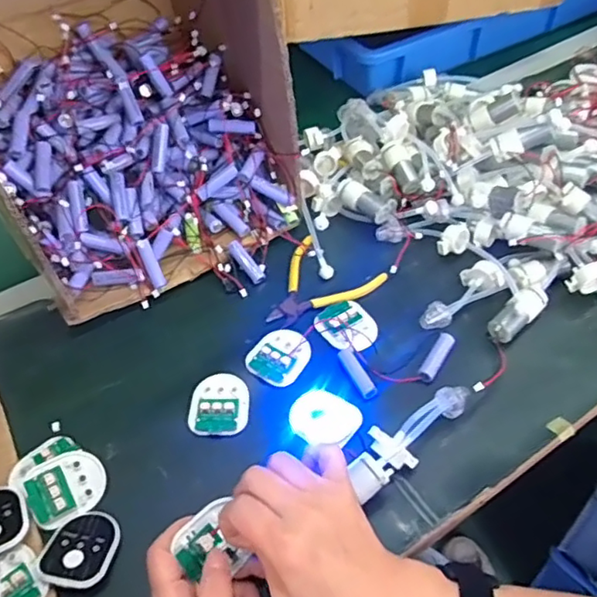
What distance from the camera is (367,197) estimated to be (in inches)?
24.62

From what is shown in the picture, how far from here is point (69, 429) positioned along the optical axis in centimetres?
50.3

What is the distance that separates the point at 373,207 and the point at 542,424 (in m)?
0.272

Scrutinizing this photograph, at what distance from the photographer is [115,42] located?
0.650 meters

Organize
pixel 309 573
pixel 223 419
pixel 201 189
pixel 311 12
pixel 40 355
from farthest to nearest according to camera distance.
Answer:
pixel 311 12 > pixel 201 189 > pixel 40 355 > pixel 223 419 > pixel 309 573

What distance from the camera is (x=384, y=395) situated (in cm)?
50.1

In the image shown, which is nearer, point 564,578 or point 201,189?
point 201,189

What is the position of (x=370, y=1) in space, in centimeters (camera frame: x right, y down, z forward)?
(8.9, -36.9, 72.8)

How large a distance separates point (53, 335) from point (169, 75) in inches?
12.14

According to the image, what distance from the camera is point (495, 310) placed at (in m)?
0.563

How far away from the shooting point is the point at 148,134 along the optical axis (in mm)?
607

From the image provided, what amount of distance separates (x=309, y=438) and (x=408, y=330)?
0.148 m

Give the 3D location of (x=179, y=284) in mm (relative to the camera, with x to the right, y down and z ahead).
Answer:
(-123, -15, 602)

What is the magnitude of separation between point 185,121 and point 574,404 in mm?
475

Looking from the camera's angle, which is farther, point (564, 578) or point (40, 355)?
point (564, 578)

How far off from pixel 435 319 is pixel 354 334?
3.09 inches

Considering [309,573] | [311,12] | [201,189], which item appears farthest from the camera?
[311,12]

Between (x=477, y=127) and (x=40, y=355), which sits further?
(x=477, y=127)

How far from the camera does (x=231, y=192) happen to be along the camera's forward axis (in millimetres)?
640

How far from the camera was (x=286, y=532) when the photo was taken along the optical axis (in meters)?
0.342

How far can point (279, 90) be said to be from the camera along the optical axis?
56.3 cm

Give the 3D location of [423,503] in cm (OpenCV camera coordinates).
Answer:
(9.4, 15.4, 43.9)

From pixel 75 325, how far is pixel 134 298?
0.200 ft
